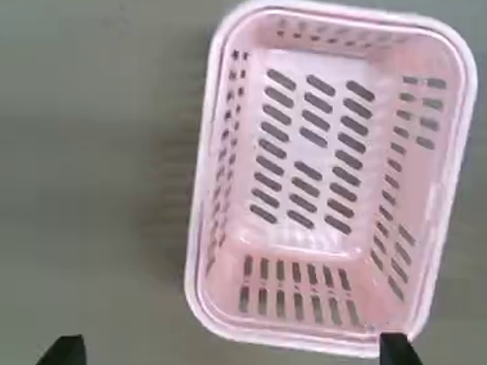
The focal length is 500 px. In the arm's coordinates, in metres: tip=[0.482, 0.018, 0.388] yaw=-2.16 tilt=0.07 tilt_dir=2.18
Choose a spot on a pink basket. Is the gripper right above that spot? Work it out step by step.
Pink basket: at (338, 107)
Going straight down, the gripper lands at: (266, 149)
Offset right in the image ≈ 0.075 m
Offset up in the image ≈ 0.044 m
Image right, in the arm's axes = (cos(yaw), sin(yaw)) = (cos(-2.16), sin(-2.16)) = (-0.556, -0.831)
Image up, in the arm's axes = (-sin(yaw), cos(yaw)) = (0.831, -0.556)
Move = offset right × image right + offset up × image up = 0.075 × (-0.556, -0.831) + 0.044 × (0.831, -0.556) = (-0.005, -0.087) m
New position = tip + move = (0.482, 0.018) + (-0.005, -0.087) = (0.477, -0.069) m
Length of the move = √((-0.005)² + (-0.087)²) = 0.087 m
Lined up (within 0.02 m)? 0.087 ≥ 0.02, so no
